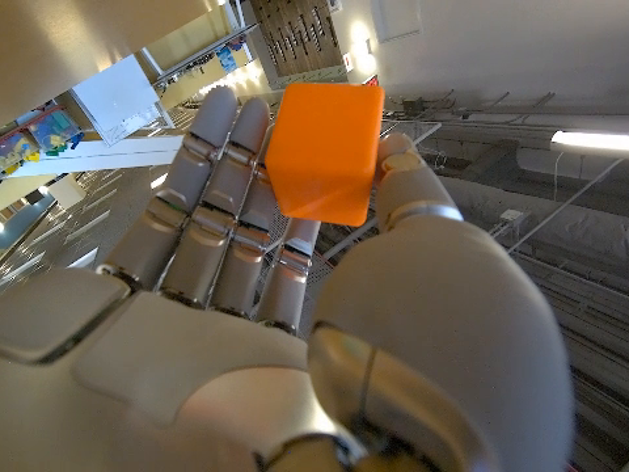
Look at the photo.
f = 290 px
(1) What distance is the spot at (469, 76) from the camera at? No need to be exact.
Solution: 4.3 m
(2) The spot at (399, 51): more than 2 m from the lens or not?
Solution: yes
(3) Check whether the distance from the camera to the spot at (621, 405) is below 5.6 m.
Solution: yes
(4) Is the spot at (402, 79) in excess of 9.4 m from the lens?
Solution: no
(5) Out of the spot at (578, 451) and the spot at (146, 87), which one is the farther away?
Solution: the spot at (146, 87)
